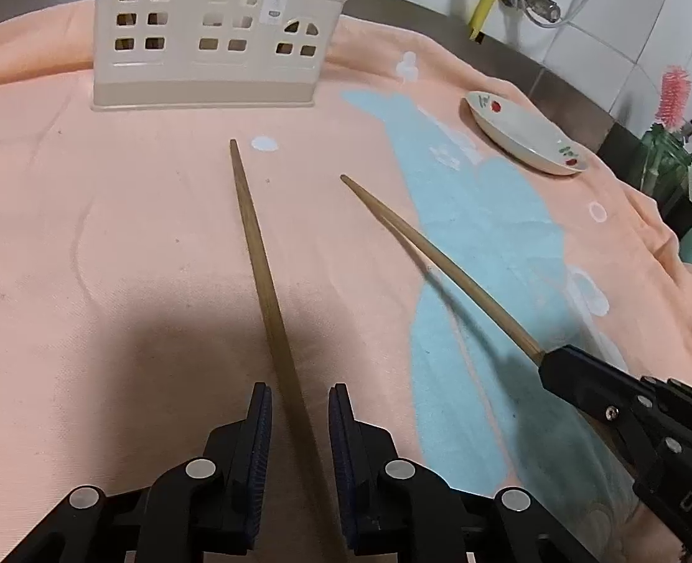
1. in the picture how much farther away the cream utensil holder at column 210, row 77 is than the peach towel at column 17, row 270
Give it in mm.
125 mm more distance.
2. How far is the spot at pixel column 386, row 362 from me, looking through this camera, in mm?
159 mm.
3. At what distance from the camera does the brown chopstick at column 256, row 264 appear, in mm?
Around 171 mm.
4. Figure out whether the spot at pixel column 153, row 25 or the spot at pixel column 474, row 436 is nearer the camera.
The spot at pixel column 474, row 436 is the nearer one.
